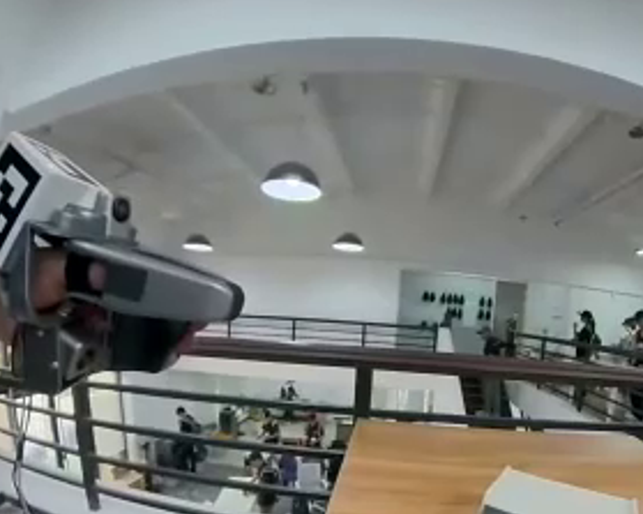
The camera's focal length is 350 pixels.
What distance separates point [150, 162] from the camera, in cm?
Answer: Around 609.0 cm.
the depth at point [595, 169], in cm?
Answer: That's 447.1 cm.
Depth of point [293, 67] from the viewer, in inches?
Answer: Close to 64.5 in.
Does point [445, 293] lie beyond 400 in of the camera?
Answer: no
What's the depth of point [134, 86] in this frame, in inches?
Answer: Around 70.6 in.
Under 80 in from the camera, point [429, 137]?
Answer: no
